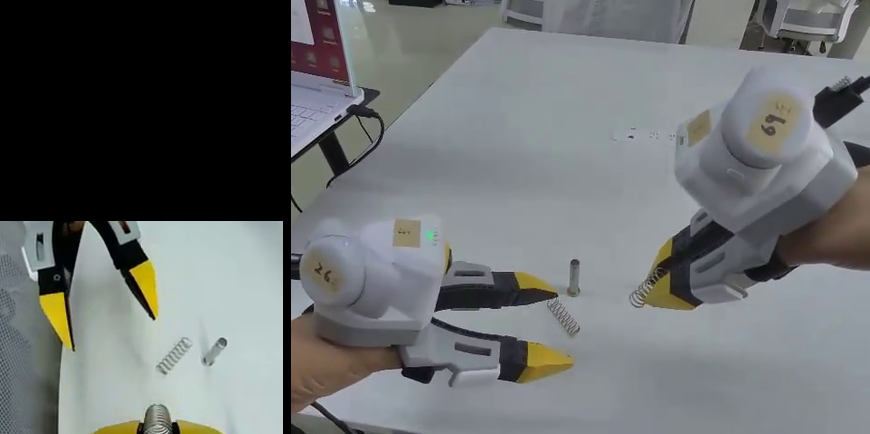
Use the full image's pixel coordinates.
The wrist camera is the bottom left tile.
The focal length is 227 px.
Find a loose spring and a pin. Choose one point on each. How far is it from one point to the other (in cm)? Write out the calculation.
Loose spring: at (173, 355), depth ≈ 27.7 cm
Pin: at (214, 352), depth ≈ 24.1 cm
Gap in the image plane ≈ 4.2 cm
Depth gap = 27.7 − 24.1 = 3.6 cm
Straight-line distance = √(gap in the image plane² + depth gap²) = √(4.2² + 3.6²) = 5.5 cm
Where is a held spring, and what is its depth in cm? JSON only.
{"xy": [159, 430], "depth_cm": 10.8}
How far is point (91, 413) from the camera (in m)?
0.240
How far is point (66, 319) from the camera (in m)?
0.168
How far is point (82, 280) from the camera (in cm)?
33.2
